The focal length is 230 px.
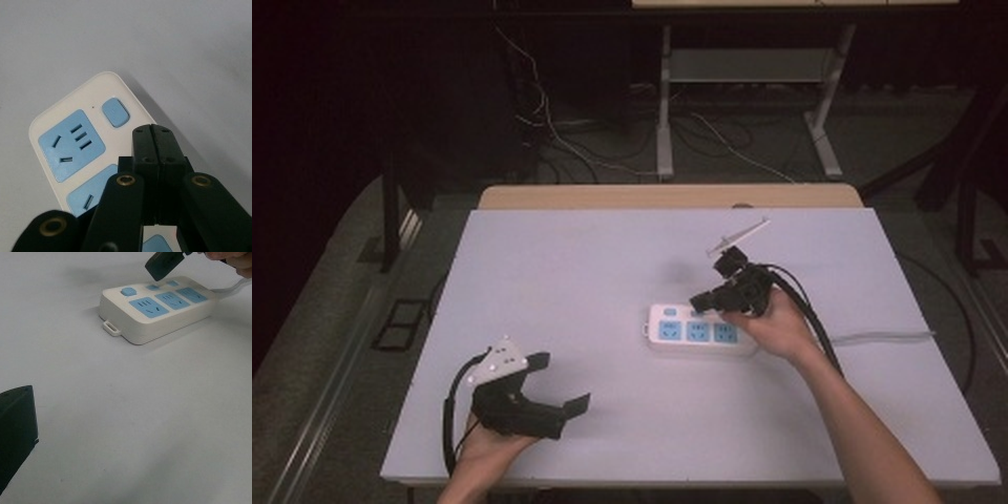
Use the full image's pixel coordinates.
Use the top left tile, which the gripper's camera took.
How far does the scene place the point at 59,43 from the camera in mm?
210

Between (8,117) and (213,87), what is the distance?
0.543 ft

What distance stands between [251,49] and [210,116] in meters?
0.06

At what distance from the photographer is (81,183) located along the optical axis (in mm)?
126

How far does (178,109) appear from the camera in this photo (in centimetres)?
16.0

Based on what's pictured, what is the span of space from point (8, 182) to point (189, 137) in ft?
0.45

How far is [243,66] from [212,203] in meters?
0.13

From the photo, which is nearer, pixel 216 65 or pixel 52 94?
pixel 216 65

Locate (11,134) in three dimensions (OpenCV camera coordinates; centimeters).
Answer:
(-9.3, 0.7, 18.7)

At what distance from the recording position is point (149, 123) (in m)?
0.12

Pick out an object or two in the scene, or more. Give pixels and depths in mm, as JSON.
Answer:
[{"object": "blue button", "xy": [116, 111], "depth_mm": 136}]

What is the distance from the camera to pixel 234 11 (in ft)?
0.58

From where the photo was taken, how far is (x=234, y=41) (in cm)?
16.7

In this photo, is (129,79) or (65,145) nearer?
(65,145)

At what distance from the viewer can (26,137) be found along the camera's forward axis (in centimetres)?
18.2

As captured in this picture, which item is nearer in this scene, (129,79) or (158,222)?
(158,222)

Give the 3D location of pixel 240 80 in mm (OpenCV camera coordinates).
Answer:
(78, -31, 156)

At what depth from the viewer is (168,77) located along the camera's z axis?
17.0cm
